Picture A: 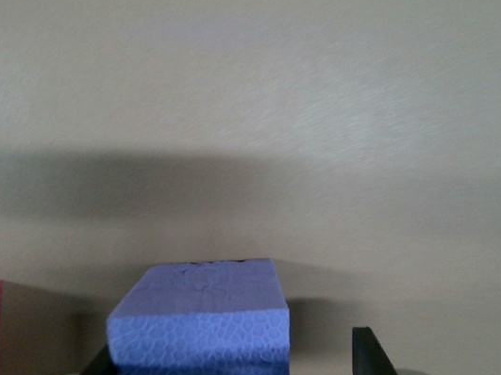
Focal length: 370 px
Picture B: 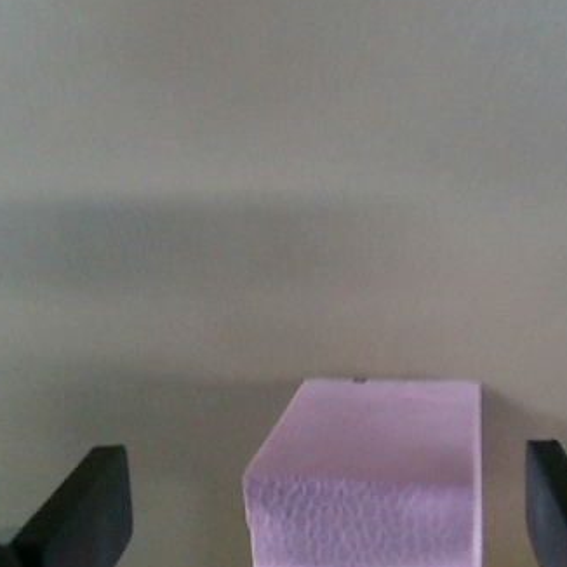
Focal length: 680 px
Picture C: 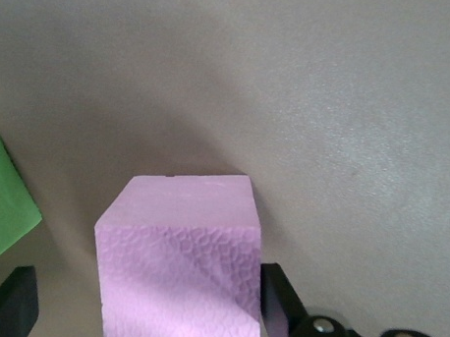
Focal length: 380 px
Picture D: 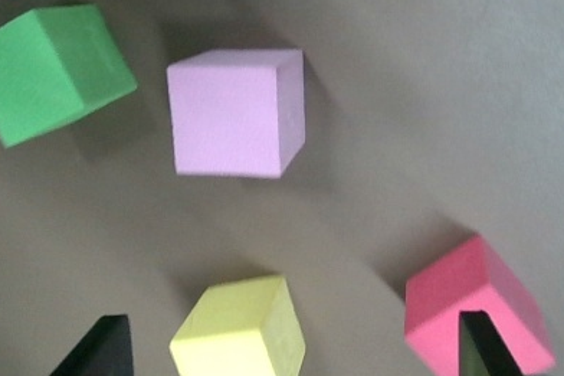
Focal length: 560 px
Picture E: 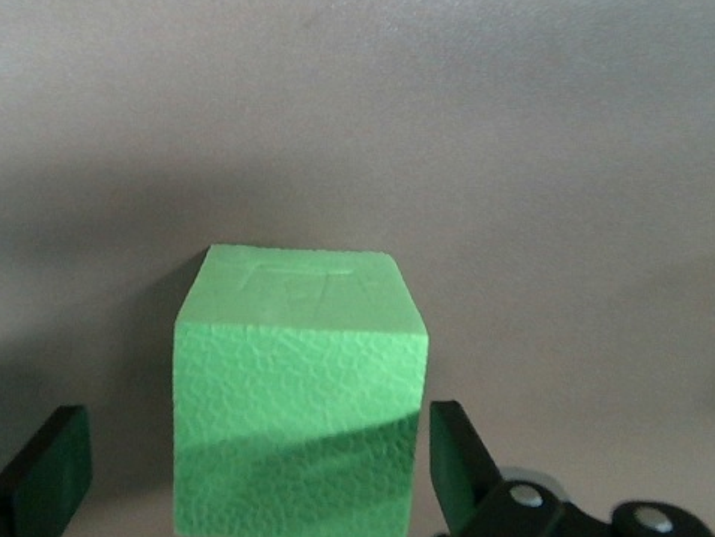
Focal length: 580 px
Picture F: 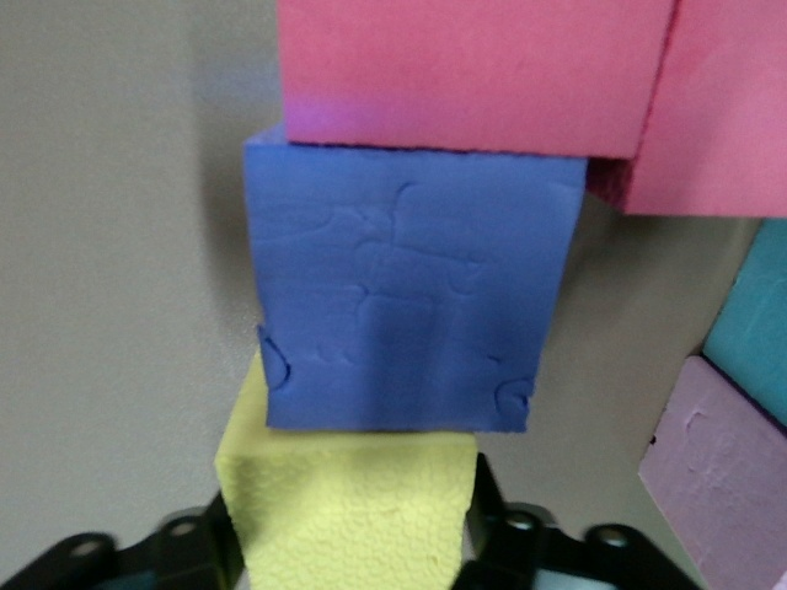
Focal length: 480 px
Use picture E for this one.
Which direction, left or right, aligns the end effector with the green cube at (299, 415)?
Right.
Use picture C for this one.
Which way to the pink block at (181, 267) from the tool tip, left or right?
Right.
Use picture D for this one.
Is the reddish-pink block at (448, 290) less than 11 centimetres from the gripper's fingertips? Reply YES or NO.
NO.
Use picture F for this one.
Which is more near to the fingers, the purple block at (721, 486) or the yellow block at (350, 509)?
The yellow block.
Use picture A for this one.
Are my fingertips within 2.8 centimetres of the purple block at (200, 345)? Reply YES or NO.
NO.
